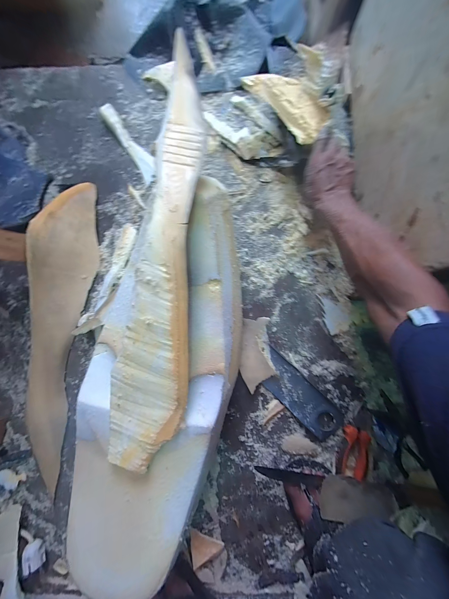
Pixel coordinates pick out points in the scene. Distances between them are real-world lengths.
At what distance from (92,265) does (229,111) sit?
49.5 centimetres

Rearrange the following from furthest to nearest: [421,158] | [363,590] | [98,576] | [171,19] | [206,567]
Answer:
[171,19], [206,567], [98,576], [421,158], [363,590]

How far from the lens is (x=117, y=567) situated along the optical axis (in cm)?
34.1

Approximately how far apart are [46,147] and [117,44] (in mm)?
477

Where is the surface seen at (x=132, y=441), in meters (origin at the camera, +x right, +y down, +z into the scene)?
(-0.141, 0.218, 0.339)

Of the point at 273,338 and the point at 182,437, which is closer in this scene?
the point at 182,437

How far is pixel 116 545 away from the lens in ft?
1.135

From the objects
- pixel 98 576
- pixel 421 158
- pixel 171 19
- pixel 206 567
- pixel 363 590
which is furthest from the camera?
pixel 171 19

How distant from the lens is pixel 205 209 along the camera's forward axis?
337mm

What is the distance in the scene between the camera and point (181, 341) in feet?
1.066

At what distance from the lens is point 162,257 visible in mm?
309

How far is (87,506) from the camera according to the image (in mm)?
358

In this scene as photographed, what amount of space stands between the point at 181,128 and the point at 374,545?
52.0cm

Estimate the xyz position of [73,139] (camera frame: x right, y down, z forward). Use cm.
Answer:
(-37.5, -39.7, 54.9)

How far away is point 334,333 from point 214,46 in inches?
29.26

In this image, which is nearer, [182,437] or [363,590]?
[363,590]

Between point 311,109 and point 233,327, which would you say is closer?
point 233,327

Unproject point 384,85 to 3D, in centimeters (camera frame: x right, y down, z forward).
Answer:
(27.2, -36.2, 37.5)

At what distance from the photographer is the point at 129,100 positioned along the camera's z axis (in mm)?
550

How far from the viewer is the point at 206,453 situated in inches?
13.79

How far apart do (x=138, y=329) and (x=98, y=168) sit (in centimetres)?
46.6

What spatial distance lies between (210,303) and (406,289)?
0.256 meters

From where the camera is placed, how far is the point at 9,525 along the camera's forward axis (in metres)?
0.444
